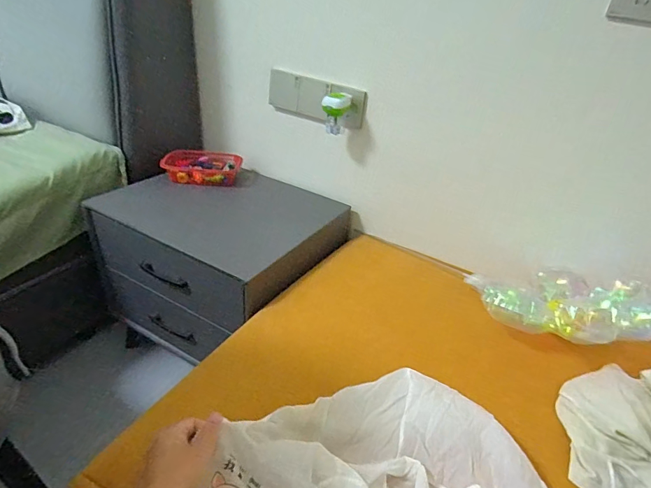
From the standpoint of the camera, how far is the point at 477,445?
50.6 centimetres

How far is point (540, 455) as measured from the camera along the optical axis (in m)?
0.54

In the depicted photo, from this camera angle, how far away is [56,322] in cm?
103.7

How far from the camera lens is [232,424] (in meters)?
0.46

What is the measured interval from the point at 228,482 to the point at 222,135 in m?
0.89

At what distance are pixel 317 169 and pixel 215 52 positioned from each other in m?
0.39

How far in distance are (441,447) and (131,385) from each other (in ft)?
3.08

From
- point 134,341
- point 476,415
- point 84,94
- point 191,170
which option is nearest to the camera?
point 476,415

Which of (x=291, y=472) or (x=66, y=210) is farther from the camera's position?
(x=66, y=210)

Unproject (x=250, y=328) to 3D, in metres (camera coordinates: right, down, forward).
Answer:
(-0.126, 0.145, 0.710)

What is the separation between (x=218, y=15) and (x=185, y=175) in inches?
15.50

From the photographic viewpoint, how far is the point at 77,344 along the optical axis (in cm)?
108.3

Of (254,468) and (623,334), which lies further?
(623,334)

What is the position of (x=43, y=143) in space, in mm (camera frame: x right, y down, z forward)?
(-720, -258, 1104)

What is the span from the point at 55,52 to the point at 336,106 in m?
1.00

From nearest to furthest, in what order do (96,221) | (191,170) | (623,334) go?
1. (623,334)
2. (96,221)
3. (191,170)

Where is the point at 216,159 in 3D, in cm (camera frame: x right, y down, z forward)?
(-28.3, -22.1, 109.6)

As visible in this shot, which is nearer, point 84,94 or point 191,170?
point 191,170

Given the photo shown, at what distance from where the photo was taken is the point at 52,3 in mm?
1273

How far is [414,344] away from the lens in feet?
2.29

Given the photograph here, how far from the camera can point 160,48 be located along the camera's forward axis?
1.03 metres

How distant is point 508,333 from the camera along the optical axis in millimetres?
727

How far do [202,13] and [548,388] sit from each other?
1103 millimetres
